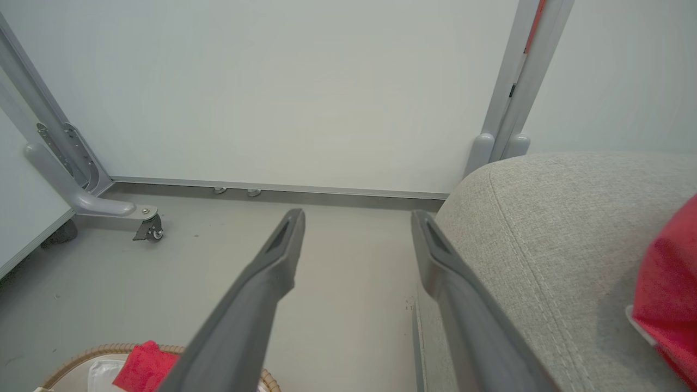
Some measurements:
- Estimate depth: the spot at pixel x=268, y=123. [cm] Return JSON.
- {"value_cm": 59.6}
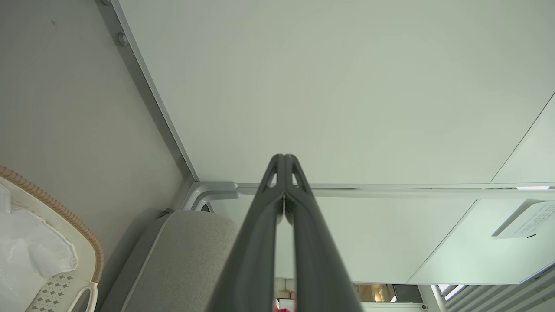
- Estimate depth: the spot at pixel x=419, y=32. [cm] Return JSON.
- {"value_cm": 50.8}
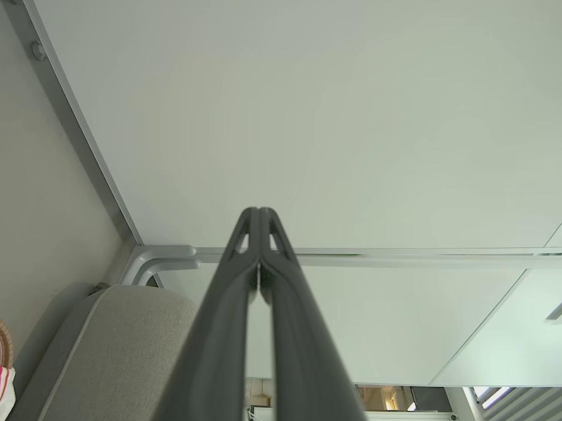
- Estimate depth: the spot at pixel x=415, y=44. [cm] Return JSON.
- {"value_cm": 55.9}
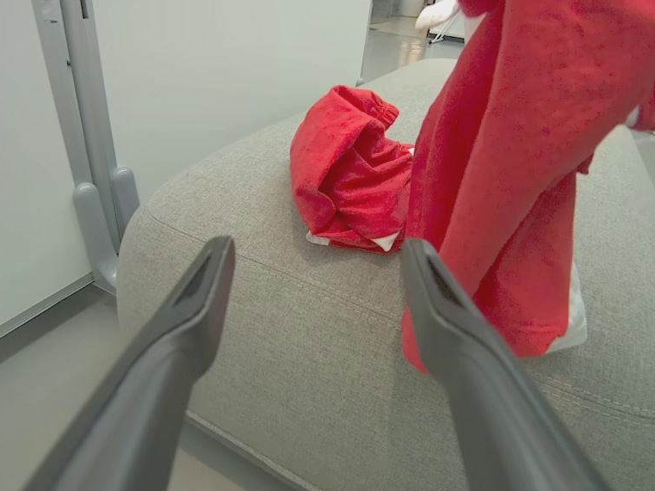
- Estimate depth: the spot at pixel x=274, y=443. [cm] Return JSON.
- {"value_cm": 41.7}
